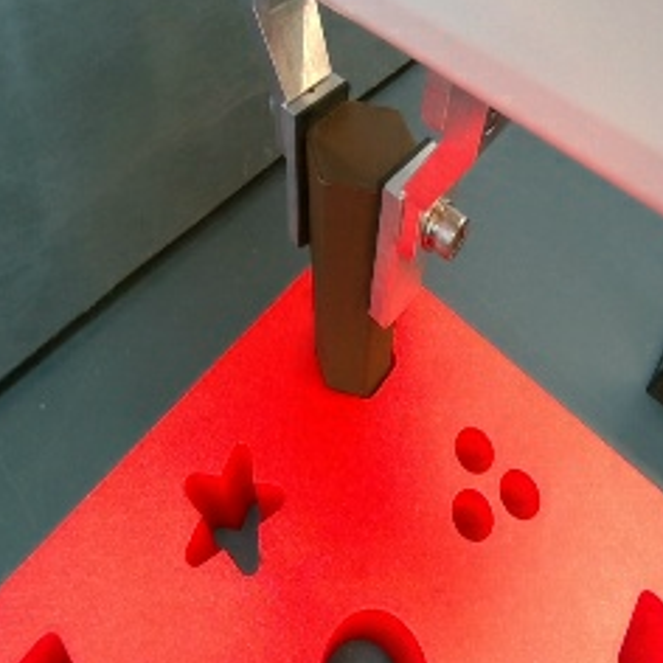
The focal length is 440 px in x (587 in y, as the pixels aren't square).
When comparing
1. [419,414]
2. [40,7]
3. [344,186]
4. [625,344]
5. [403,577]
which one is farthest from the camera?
[625,344]

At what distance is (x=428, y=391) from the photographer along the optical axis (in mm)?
183

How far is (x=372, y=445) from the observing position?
0.171 m

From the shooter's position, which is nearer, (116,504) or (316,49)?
(316,49)

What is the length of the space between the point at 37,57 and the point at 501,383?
264 millimetres

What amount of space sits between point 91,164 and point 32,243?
1.80 inches

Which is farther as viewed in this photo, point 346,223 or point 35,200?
point 35,200

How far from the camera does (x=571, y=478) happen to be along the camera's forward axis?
167mm

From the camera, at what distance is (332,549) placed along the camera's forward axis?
153mm

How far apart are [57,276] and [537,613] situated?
0.848 ft

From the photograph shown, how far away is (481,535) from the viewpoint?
0.165 m

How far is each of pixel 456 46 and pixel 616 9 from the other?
0.071 feet

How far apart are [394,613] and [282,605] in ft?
0.123

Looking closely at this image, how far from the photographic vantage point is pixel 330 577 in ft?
0.489

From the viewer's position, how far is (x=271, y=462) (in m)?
0.168

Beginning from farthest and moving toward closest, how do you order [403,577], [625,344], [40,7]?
1. [625,344]
2. [40,7]
3. [403,577]

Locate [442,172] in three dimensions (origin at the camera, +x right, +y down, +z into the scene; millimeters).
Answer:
(27, -29, 109)

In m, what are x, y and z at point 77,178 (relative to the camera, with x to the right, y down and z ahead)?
(-0.143, -0.064, 0.244)

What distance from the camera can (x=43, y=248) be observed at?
0.775ft

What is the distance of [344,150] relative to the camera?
0.411 ft

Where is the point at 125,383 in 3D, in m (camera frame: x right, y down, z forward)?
(-0.113, 0.021, 0.238)

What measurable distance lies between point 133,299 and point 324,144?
0.600 ft

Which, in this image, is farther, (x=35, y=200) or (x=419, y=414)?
(x=35, y=200)
